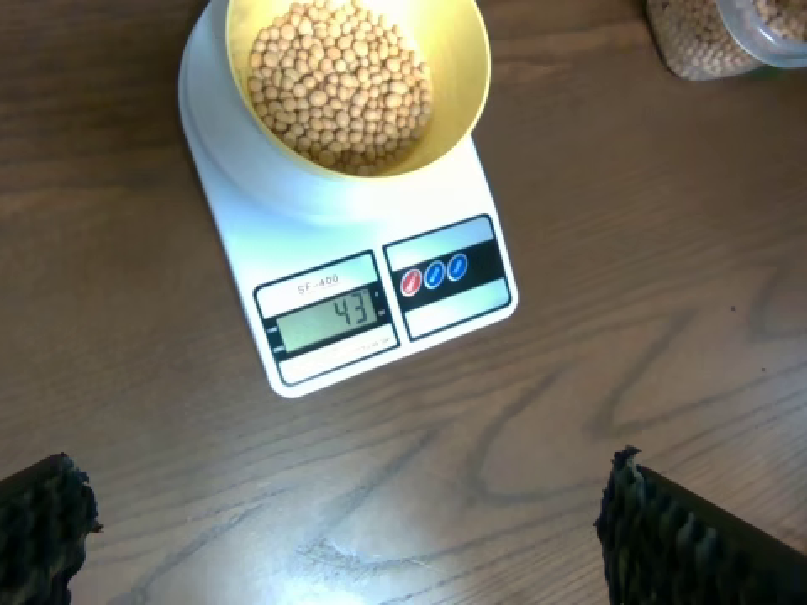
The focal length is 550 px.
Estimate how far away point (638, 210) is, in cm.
36.0
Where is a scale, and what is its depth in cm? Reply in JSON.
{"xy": [370, 284], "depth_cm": 29.4}
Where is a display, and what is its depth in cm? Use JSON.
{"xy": [343, 313], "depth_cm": 29.2}
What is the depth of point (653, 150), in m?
0.37
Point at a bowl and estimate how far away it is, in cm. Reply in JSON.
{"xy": [453, 34], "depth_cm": 26.3}
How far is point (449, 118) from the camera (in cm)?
26.7
